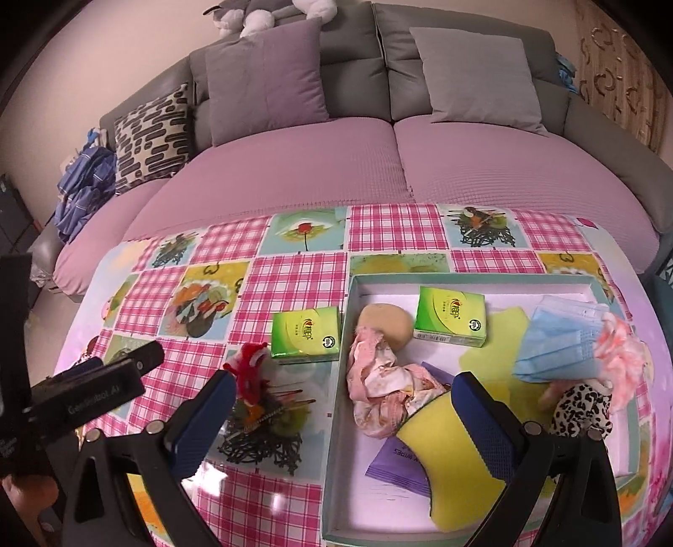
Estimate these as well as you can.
is the green tissue pack @ column 450, row 316 nearer to camera compared to the table @ column 295, row 269
(Y/N) Y
please estimate depth for the blue face mask @ column 560, row 341 roughly 0.140 meters
How far apart are the blue face mask @ column 560, row 341 and the red plush toy @ column 250, row 370 in real space, point to point? roughly 0.259 meters
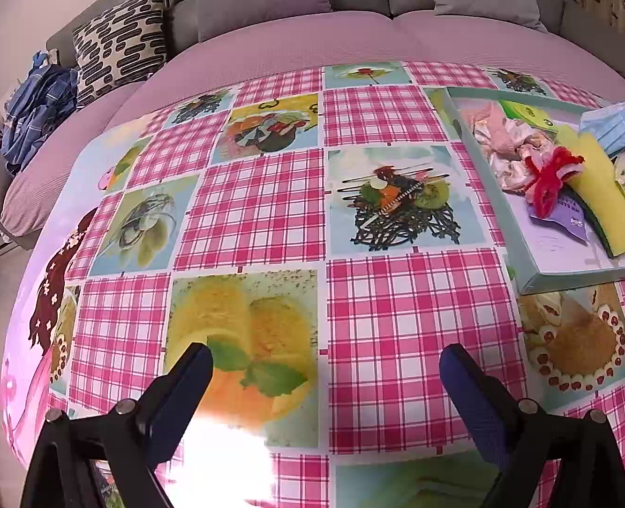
is the point at column 157, row 261 nearer to camera compared to the point at column 123, row 144
(Y/N) Y
please estimate depth for the point at column 246, row 337 roughly 0.179 meters
How far apart are the point at column 528, row 294 and the point at column 157, row 261 in real space, point to point? roughly 0.291 meters
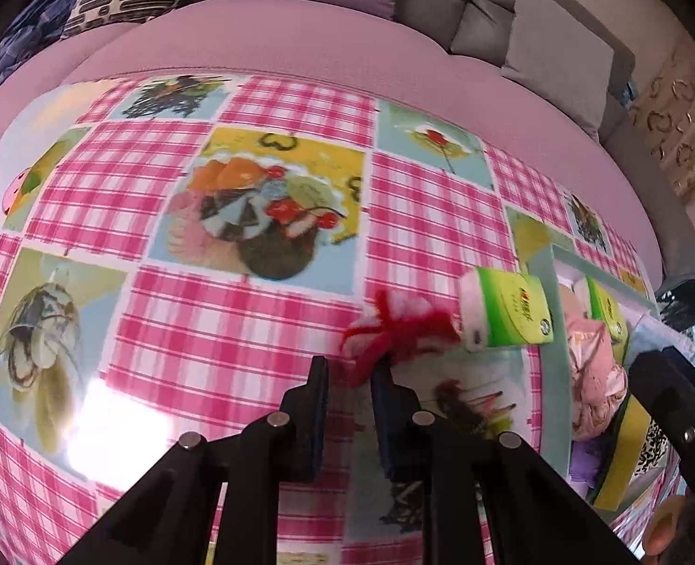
is the green tissue pack @ column 511, row 309 nearer to camera compared to the point at column 490, row 184
(Y/N) Y
please estimate depth for the point at column 118, row 201 roughly 0.132 meters
How far apart are the point at column 118, row 201 and the green tissue pack @ column 511, row 309 in real space, point to point? roughly 0.249 meters
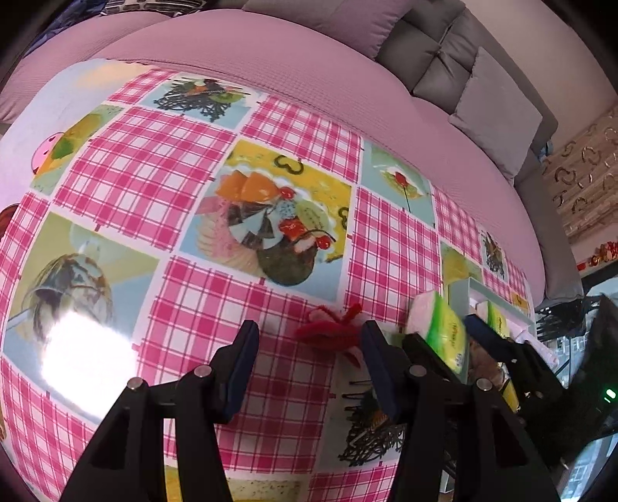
is the point at column 218, row 265 nearer to camera compared to the point at column 292, row 206
(Y/N) Y
please estimate depth for the point at column 280, row 395 roughly 0.132 meters
How far apart are the point at column 218, row 265 and the pack @ column 444, row 332 in real space, point to point? roughly 0.166 meters
